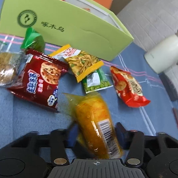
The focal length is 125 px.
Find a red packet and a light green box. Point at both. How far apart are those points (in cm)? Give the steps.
Red packet: at (129, 88), depth ≈ 24.6 cm
Light green box: at (65, 24), depth ≈ 19.1 cm
Offset in the image plane ≈ 16.4 cm
Depth offset = 24.6 − 19.1 = 5.5 cm
Distance = √(offset in the image plane² + depth offset²) = √(16.4² + 5.5²) = 17.3 cm
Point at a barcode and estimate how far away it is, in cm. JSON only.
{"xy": [108, 136], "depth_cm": 13.6}
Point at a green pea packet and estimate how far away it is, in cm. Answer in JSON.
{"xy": [95, 81], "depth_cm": 20.9}
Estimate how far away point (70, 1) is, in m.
0.267
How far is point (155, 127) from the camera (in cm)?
30.5
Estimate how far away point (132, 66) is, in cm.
41.6
